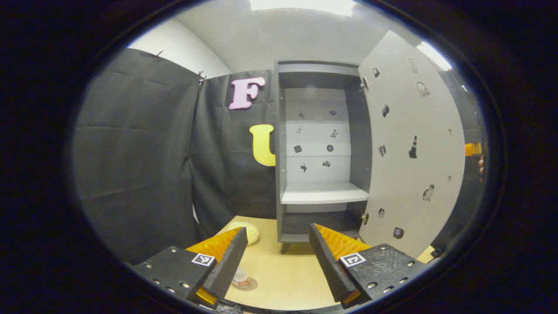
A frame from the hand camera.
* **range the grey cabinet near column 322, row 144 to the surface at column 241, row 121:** 62cm
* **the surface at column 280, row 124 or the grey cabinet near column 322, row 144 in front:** the surface at column 280, row 124
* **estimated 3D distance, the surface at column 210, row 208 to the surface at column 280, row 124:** 91cm
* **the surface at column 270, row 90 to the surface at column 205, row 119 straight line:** 59cm
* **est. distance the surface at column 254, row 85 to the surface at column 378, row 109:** 98cm
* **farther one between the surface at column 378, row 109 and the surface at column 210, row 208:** the surface at column 210, row 208
